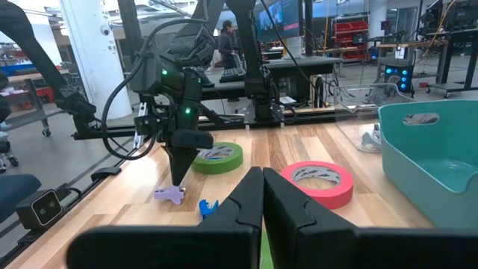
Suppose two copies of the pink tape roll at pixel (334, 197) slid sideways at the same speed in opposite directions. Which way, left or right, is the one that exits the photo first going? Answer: right
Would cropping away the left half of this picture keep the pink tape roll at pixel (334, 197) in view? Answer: yes
